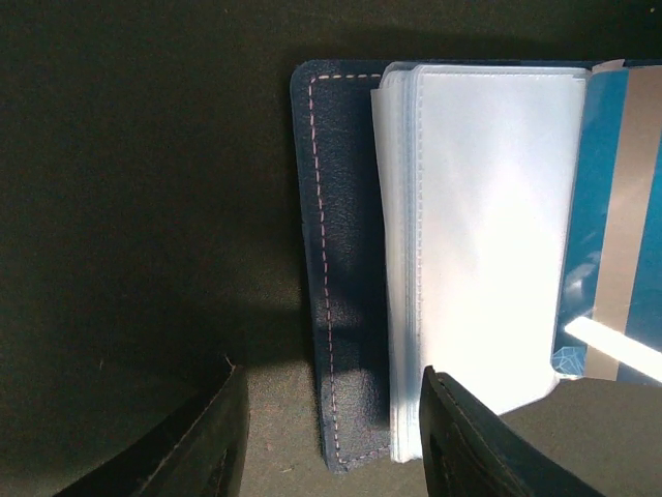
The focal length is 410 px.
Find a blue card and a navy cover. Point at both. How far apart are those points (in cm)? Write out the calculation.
Blue card: pixel (610, 238), depth ≈ 10.9 cm
Navy cover: pixel (347, 259), depth ≈ 9.8 cm
Offset in the image plane ≈ 7.2 cm
Depth offset = 10.9 − 9.8 = 1.1 cm
Straight-line distance = √(offset in the image plane² + depth offset²) = √(7.2² + 1.1²) = 7.3 cm
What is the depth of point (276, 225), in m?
0.092
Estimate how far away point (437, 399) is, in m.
0.080
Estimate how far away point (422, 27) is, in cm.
9.5
